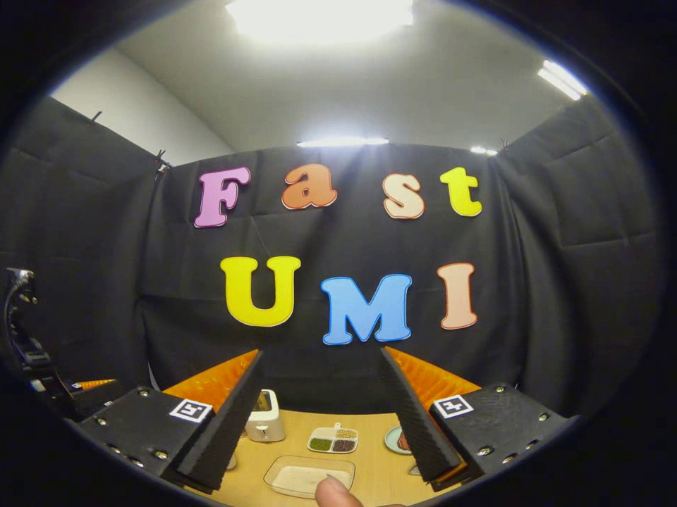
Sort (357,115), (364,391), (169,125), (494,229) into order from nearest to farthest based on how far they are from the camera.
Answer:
(364,391)
(494,229)
(169,125)
(357,115)

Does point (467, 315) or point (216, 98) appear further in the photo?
point (216, 98)

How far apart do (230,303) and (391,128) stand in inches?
111.84

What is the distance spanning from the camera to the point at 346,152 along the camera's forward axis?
3.209 feet

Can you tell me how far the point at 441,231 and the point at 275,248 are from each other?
0.69m

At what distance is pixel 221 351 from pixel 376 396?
68.1 cm

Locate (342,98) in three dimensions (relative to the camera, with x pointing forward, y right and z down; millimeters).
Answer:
(1932, 91, -1924)

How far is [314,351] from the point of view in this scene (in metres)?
0.80

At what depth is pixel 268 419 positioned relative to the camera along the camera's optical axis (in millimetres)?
469

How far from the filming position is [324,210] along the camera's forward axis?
904 millimetres

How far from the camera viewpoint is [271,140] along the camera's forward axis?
2.65 metres

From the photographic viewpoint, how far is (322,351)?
0.80 meters

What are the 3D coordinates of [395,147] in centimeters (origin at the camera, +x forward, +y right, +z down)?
(100.1, 29.5, -60.2)

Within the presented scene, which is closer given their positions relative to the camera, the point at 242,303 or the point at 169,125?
the point at 242,303

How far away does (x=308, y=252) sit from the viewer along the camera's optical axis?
2.858 feet

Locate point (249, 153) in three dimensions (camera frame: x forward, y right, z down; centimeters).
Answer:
(96.1, -42.7, -57.2)

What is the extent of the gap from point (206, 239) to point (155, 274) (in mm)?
328

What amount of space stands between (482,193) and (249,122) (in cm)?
265.7

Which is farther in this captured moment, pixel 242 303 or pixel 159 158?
pixel 159 158

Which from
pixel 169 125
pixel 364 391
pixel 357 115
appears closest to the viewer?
pixel 364 391

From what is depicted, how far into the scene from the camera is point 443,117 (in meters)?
2.05

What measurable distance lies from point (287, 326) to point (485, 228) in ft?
3.23

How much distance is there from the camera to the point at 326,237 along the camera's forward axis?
88.8 centimetres
